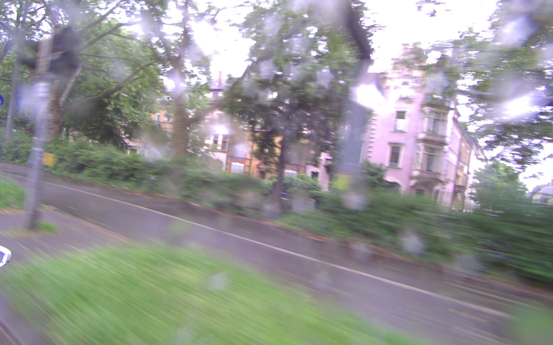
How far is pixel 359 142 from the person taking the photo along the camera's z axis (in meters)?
6.83

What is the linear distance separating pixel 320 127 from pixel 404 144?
39.8 feet

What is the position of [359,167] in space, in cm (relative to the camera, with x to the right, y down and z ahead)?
(197, -29, 680)

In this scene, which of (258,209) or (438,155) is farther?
(438,155)

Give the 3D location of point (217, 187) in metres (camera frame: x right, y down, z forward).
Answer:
(-1.71, 0.18, 8.12)

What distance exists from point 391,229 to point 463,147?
44593 mm

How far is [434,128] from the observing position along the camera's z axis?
33.4 ft

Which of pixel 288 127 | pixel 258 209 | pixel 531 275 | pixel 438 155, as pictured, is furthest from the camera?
pixel 438 155

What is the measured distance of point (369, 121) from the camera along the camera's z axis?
688 cm

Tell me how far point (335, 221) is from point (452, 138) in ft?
117

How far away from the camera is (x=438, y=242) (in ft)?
17.6

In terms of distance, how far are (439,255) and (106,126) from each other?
33.8 metres

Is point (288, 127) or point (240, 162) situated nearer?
point (288, 127)

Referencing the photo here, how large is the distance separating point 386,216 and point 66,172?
1380 centimetres

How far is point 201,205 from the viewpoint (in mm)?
8655

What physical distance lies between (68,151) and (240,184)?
10.2 meters

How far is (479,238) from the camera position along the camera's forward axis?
5214 millimetres

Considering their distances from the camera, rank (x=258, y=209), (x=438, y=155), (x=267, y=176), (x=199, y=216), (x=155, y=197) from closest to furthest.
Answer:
(x=199, y=216) → (x=258, y=209) → (x=155, y=197) → (x=438, y=155) → (x=267, y=176)

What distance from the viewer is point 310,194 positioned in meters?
26.5

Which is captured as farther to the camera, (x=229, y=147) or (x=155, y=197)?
(x=229, y=147)

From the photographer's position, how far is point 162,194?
984cm

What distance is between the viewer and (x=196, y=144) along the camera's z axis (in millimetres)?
26772

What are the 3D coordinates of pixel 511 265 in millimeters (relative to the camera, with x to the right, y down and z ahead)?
(4149, 1459, 5051)
